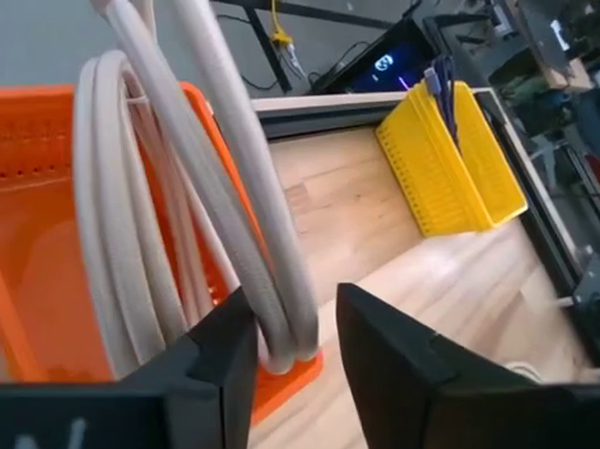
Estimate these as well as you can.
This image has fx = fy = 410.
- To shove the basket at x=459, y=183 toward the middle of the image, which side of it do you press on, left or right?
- right
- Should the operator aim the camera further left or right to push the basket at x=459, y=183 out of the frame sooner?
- left
